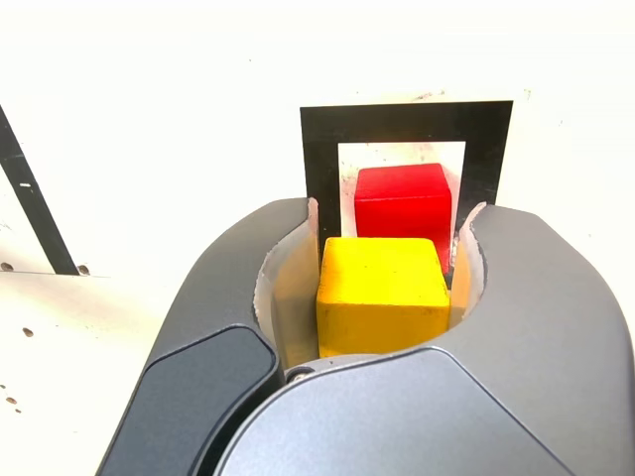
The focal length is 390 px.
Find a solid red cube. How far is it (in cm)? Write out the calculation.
Position in the image: (404, 200)
Opposite edges: (355, 218), (450, 218)
Size in the image = 450 - 355 = 95 px
Real size ~ 4.0 cm
Depth = focal length * real size / size in the image = 390 * 4.0 / 95 = 16.4 cm
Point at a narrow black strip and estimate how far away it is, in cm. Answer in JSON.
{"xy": [14, 163], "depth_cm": 23.3}
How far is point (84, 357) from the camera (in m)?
0.321
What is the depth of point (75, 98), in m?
0.206
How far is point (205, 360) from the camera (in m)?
0.068
